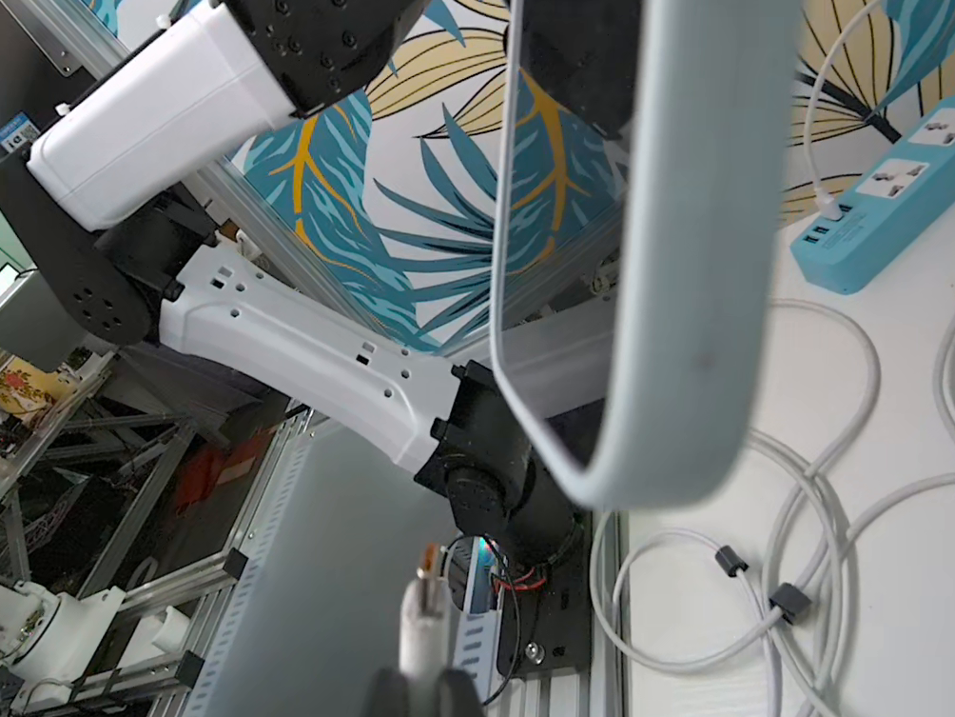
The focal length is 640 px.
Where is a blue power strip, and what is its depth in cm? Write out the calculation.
Location: (892, 204)
Edge pixels: (881, 162), (934, 219)
Size in pixels = sqrt((934 - 881)^2 + (219 - 162)^2) = 78 px
Real size: about 5.3 cm
Distance from the camera = focal length * real size / size in pixels = 640 * 5.3 / 78 = 43.5 cm
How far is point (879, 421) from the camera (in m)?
0.391
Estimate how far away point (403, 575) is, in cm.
60.3
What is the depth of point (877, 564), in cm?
34.3
